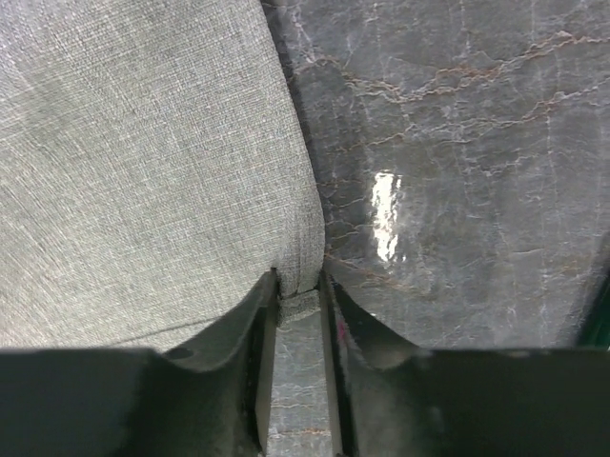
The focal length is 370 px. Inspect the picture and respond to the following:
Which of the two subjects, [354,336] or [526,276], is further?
[526,276]

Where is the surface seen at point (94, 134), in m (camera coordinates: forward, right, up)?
(0.139, -0.078, 0.036)

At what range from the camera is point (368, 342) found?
3.15 inches

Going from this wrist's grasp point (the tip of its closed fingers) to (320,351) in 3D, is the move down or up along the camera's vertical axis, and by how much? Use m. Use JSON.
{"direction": "down", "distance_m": 0.032}

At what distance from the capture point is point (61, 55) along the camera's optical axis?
0.429 feet

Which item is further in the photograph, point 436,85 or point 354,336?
point 436,85

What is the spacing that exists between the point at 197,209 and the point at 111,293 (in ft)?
0.18

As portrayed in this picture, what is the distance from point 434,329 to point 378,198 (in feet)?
0.20

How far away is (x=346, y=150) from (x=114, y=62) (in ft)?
0.29

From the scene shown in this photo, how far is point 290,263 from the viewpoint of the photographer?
0.15m

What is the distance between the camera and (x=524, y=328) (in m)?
0.15

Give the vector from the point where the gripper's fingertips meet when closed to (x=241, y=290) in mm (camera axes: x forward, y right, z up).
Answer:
(5, -24, -5)

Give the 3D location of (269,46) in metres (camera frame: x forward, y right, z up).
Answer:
(0.128, -0.012, 0.064)

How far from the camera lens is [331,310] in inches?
4.29

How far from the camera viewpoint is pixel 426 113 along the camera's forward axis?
0.13m

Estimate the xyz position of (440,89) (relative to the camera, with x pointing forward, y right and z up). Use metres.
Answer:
(0.131, 0.049, 0.049)

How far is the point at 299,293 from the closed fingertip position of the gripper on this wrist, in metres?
0.006

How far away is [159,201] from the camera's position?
0.14 metres

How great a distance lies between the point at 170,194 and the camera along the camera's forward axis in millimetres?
144

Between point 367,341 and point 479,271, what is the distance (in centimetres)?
8.7

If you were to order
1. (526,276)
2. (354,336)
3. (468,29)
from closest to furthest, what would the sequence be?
(354,336), (468,29), (526,276)

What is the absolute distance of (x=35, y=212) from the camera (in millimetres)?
150

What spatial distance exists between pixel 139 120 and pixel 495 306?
15.6cm

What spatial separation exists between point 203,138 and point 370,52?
0.07 meters

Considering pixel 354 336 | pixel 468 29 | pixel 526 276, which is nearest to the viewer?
pixel 354 336

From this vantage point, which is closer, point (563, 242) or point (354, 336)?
point (354, 336)

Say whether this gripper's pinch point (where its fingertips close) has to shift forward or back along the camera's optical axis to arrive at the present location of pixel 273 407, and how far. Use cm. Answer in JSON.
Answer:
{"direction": "forward", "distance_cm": 2.1}
